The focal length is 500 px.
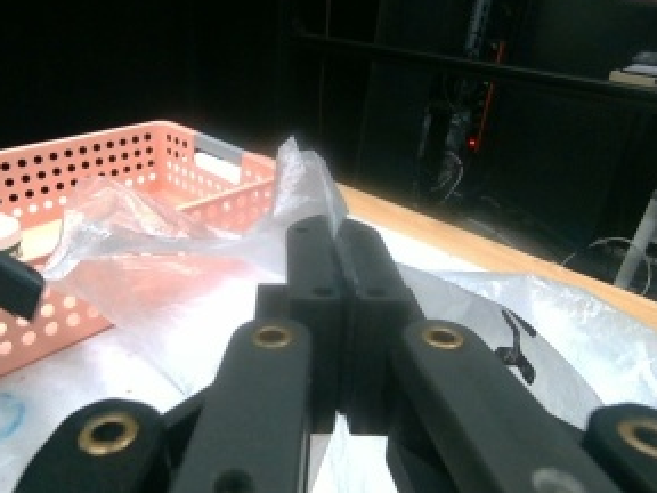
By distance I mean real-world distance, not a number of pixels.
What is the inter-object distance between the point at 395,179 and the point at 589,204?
2.127 feet

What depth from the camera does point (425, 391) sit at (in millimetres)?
65

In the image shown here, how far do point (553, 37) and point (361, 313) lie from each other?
6.634 ft

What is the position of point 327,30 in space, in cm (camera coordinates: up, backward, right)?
(65.5, -150.5, -0.6)

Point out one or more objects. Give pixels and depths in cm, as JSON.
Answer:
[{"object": "pink perforated basket", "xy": [90, 165], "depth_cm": 49.0}]

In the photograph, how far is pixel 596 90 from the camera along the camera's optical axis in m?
0.984

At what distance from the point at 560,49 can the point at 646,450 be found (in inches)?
79.66

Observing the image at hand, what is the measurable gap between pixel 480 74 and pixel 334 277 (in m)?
1.118

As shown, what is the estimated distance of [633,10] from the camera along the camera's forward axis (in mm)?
1607

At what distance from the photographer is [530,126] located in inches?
73.99

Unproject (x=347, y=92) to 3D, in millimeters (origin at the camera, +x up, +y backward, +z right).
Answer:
(461, -1493, 55)

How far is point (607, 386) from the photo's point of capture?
1.056 feet

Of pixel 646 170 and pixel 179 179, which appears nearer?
pixel 179 179

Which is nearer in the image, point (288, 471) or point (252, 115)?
point (288, 471)

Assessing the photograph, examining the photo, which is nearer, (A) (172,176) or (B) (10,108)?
(A) (172,176)

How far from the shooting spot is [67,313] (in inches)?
12.65

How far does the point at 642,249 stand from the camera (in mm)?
1522

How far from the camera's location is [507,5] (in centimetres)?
185.0
